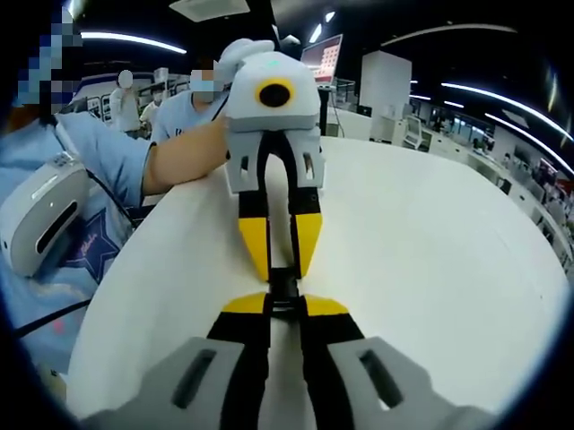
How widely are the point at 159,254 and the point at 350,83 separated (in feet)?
20.990

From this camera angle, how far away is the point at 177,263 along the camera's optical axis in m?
0.149

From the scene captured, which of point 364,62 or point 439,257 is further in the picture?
point 364,62

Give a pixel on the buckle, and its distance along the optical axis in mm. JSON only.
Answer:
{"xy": [284, 291], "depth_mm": 127}

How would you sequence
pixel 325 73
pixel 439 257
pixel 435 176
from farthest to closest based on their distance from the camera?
pixel 325 73 → pixel 435 176 → pixel 439 257

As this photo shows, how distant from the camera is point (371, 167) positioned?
37.4cm

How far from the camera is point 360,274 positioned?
5.88 inches

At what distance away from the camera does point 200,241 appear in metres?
0.175

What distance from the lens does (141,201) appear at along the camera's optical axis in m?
0.265

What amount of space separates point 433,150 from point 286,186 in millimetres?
3124

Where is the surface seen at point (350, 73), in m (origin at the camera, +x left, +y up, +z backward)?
(-1.976, 4.341, -4.434)

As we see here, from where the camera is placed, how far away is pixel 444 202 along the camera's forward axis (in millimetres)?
271

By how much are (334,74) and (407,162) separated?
410mm

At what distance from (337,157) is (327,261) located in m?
0.313

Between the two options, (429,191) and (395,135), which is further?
(395,135)

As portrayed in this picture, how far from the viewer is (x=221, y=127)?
245 mm

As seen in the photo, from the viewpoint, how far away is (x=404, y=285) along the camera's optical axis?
5.37 inches

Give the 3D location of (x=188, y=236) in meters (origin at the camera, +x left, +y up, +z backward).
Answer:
(0.103, -0.024, -0.181)
